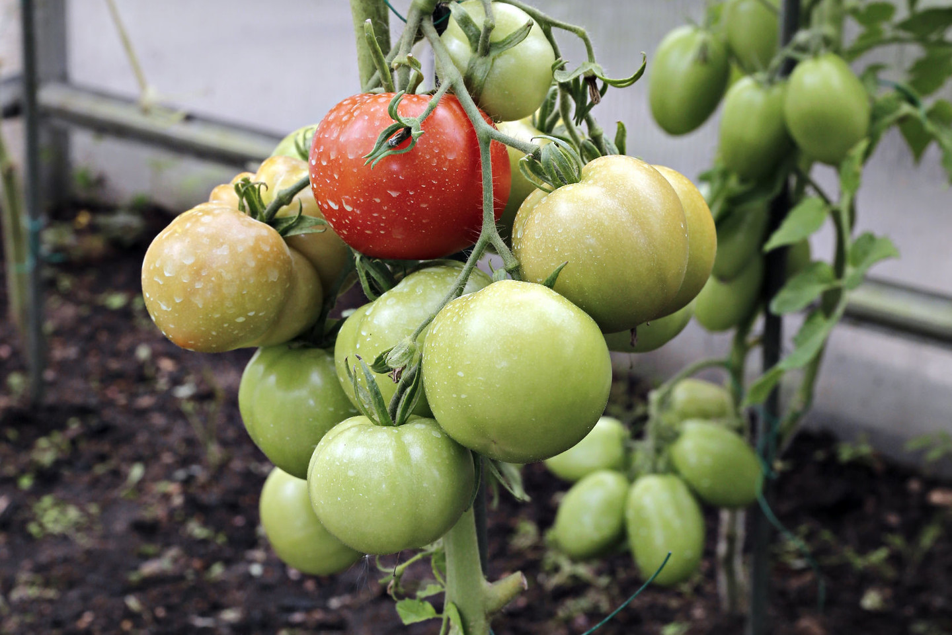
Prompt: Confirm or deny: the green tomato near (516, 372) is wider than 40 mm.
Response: yes

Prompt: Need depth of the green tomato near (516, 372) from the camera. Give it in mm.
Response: 439 mm

